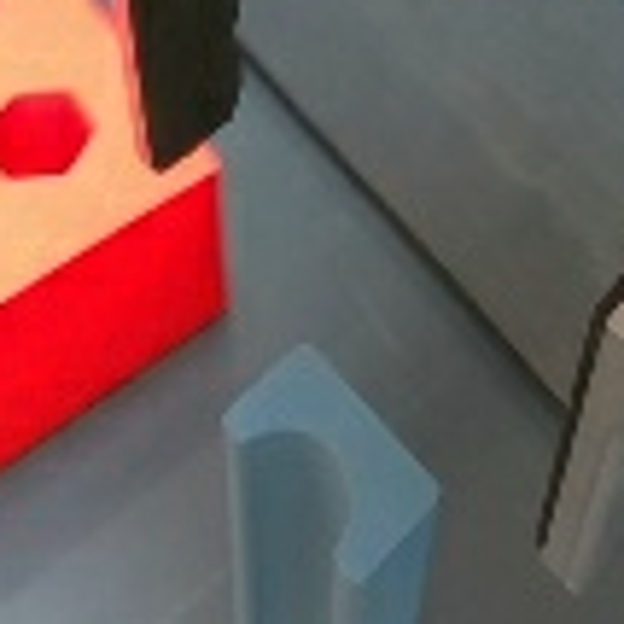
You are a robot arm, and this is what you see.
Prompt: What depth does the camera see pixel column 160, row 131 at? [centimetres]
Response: The camera is 14.1 centimetres from pixel column 160, row 131.

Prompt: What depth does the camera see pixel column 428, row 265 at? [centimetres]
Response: The camera is 34.1 centimetres from pixel column 428, row 265.

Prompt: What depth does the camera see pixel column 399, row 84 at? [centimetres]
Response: The camera is 34.8 centimetres from pixel column 399, row 84.

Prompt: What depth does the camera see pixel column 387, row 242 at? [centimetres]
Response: The camera is 34.8 centimetres from pixel column 387, row 242.

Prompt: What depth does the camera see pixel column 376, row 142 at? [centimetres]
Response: The camera is 35.1 centimetres from pixel column 376, row 142.

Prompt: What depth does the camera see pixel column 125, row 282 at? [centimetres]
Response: The camera is 28.8 centimetres from pixel column 125, row 282.

